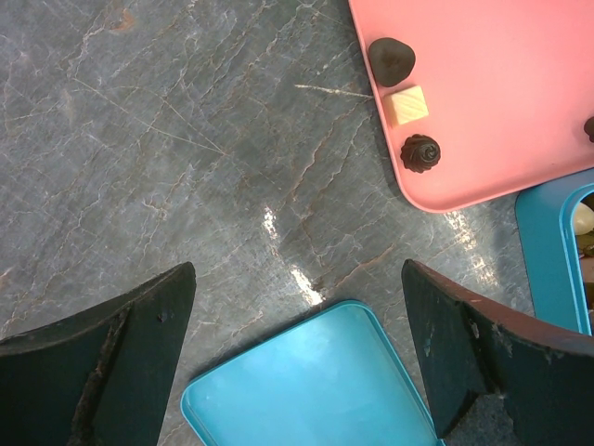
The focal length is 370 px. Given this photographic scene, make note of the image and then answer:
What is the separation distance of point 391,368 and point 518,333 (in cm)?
26.5

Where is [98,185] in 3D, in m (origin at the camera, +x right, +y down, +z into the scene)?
(-0.163, -0.031, 0.289)

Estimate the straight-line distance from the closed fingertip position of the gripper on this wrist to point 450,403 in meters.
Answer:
0.072

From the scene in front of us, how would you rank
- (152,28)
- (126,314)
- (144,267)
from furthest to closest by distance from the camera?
(144,267)
(152,28)
(126,314)

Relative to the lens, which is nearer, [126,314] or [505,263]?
[126,314]

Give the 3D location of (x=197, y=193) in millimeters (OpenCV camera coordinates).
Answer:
(-84, -25, 291)

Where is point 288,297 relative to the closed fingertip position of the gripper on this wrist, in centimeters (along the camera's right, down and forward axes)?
(-1.0, 4.3, 15.8)

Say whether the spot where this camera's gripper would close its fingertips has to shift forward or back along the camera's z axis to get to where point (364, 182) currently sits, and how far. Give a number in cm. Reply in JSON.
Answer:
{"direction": "forward", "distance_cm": 14.2}

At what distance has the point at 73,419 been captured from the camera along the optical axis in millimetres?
70

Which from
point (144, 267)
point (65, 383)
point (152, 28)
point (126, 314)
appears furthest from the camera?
point (144, 267)

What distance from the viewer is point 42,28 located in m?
0.268

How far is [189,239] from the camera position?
0.975ft

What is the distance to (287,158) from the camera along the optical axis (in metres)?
0.287

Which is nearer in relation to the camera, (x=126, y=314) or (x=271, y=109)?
(x=126, y=314)

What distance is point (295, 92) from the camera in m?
0.278

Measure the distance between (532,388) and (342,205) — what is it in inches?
9.16

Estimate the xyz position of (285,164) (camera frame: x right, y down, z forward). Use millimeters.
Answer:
(-13, -47, 288)

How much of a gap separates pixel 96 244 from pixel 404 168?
257 mm

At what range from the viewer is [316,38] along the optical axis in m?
0.272

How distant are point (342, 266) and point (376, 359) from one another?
8.8cm

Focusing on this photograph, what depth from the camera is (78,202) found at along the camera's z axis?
11.45 inches

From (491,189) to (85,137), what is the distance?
1.059ft

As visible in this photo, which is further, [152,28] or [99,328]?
[152,28]

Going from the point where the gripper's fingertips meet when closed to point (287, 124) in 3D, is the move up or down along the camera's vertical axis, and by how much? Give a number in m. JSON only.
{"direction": "up", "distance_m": 0.096}

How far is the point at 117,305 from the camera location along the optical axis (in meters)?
0.097

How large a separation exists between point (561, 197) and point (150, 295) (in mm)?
268

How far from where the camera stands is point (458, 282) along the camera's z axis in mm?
306
